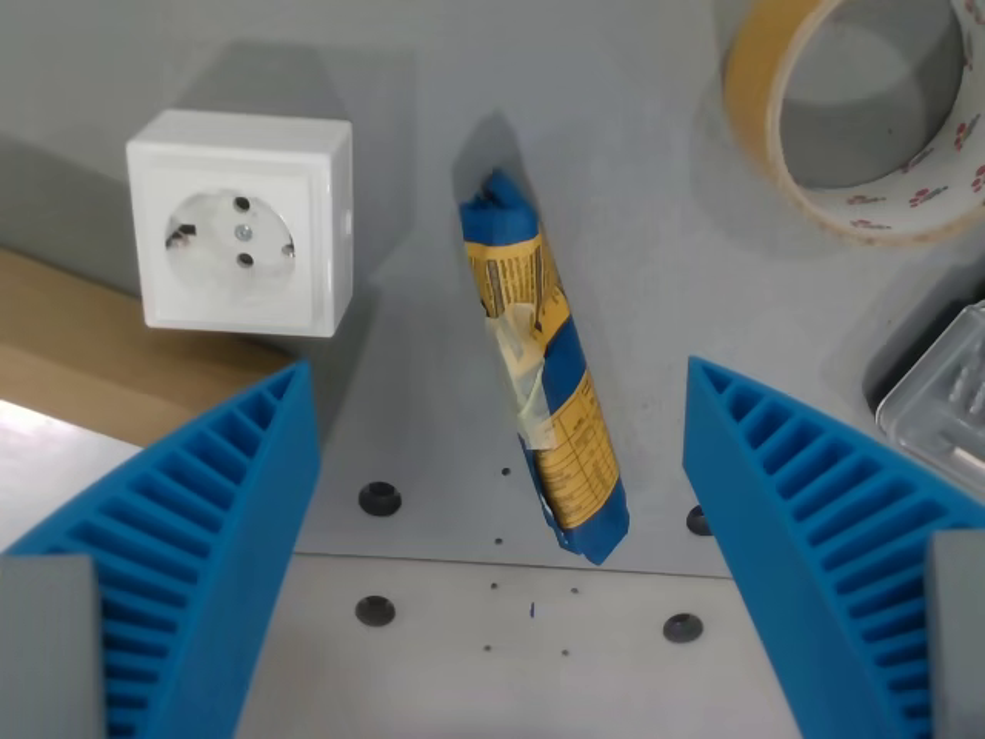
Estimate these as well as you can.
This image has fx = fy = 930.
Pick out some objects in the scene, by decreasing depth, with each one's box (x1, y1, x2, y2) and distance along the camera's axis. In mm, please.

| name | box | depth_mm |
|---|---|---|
| clear plastic box | [876, 302, 985, 500] | 350 |
| blue and yellow wrapper | [460, 172, 629, 565] | 343 |
| tape roll | [725, 0, 985, 245] | 303 |
| white power socket | [126, 109, 352, 337] | 302 |
| brown cardboard box | [0, 249, 291, 446] | 302 |

